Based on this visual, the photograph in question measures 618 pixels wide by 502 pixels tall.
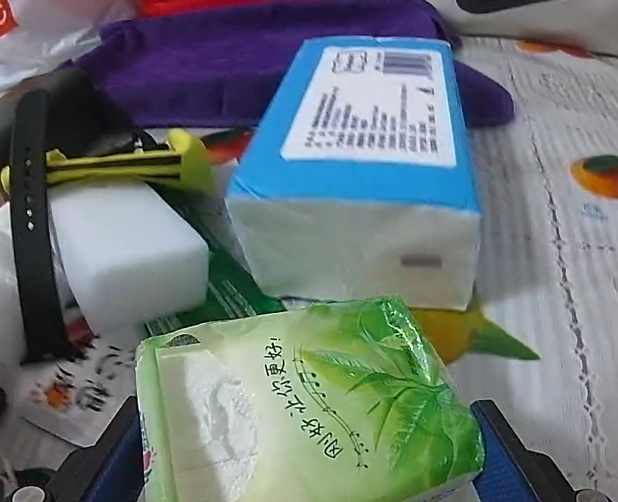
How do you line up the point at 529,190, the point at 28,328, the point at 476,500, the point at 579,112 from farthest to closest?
the point at 579,112, the point at 529,190, the point at 28,328, the point at 476,500

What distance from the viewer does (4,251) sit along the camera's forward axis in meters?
0.188

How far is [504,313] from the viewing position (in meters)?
0.178

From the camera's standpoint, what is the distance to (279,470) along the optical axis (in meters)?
0.087

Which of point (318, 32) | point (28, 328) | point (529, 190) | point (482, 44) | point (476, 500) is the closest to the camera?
point (476, 500)

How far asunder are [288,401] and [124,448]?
0.037m

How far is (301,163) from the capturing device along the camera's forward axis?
0.166 meters

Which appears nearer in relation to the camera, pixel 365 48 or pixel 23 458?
pixel 23 458

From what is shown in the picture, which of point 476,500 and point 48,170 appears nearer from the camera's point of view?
point 476,500

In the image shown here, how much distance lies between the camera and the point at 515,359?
160mm

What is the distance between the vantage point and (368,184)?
15.4 cm

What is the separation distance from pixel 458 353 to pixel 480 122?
17.9cm

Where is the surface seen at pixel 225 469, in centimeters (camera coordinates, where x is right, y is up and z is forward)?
(-1.7, -4.4, 8.6)

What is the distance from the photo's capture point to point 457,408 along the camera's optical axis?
4.08 inches

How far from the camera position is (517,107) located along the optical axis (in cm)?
30.1

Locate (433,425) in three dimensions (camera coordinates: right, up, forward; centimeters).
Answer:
(2.9, -4.0, 9.8)

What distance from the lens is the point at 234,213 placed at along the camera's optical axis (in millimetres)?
165

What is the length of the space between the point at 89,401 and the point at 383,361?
4.98 inches

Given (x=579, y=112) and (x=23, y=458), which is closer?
(x=23, y=458)

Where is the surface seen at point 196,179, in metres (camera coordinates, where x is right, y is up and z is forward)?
(-0.055, 0.035, 0.221)

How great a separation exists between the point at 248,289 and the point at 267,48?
0.309 meters

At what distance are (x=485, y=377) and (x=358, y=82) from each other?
143 millimetres

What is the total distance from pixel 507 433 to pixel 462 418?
0.013 m
